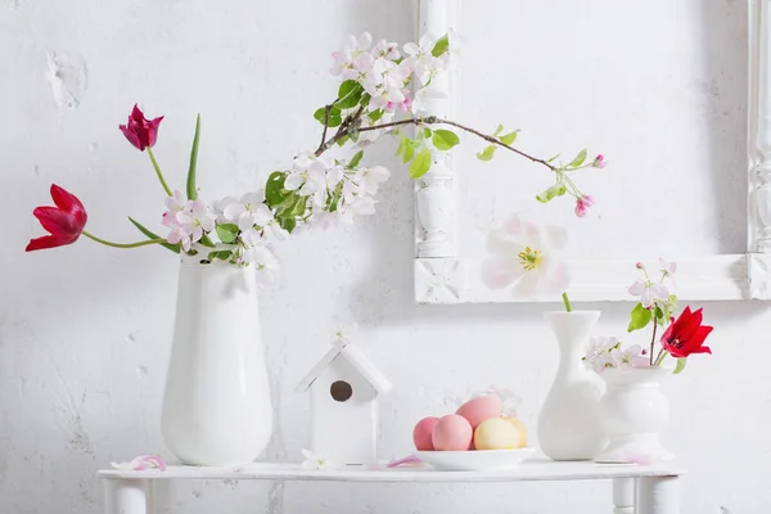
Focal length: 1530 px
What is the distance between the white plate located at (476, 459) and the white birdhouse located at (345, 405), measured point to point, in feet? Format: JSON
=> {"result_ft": 0.6}
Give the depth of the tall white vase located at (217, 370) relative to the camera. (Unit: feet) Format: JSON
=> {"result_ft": 6.0}
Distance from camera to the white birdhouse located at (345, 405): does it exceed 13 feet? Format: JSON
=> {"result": false}
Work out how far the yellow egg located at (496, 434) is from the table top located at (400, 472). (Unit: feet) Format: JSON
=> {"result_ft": 0.4}
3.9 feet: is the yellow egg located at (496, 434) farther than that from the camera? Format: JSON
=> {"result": true}
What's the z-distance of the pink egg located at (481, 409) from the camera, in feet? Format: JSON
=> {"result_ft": 6.0}
